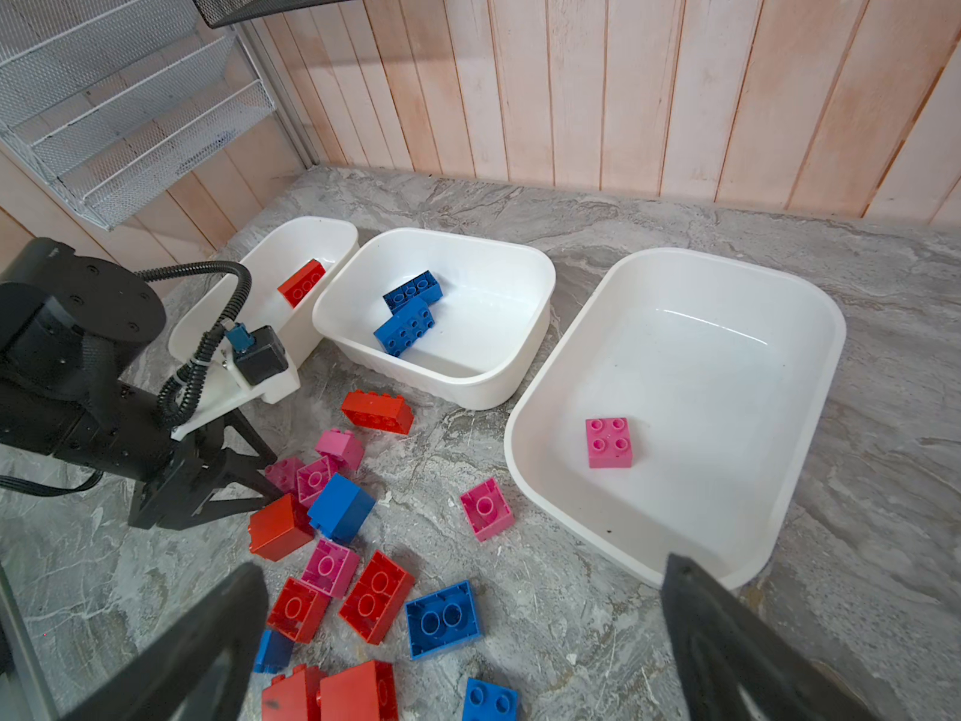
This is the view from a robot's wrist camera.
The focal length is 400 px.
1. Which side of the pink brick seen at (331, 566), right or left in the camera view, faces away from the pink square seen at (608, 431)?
left
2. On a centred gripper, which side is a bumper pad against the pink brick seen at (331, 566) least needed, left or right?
right
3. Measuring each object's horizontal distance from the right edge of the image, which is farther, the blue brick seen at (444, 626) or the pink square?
the blue brick
